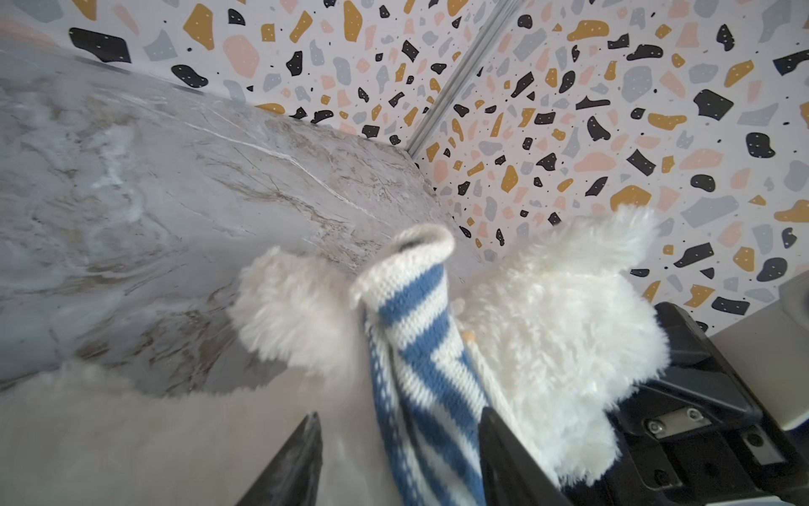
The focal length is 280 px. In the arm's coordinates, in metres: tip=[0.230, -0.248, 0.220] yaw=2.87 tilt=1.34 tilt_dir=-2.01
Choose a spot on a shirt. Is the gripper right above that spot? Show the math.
Shirt: pixel (415, 333)
Spot straight below the gripper: below the image
Offset right in the image ≈ -0.005 m
Offset up in the image ≈ 0.024 m
Image right, in the arm's axes = (cos(yaw), sin(yaw)) = (cos(2.87), sin(2.87)) = (-0.963, 0.268)
Image up, in the arm's axes = (-sin(yaw), cos(yaw)) = (-0.268, -0.963)
Move = offset right × image right + offset up × image up = -0.005 × (-0.963, 0.268) + 0.024 × (-0.268, -0.963) = (-0.002, -0.024) m
New position = tip + move = (0.230, -0.248) + (-0.002, -0.024) = (0.228, -0.272) m
Length of the move = √((-0.002)² + (-0.024)²) = 0.024 m
Lined up (within 0.02 m)? 0.024 ≥ 0.02, so no
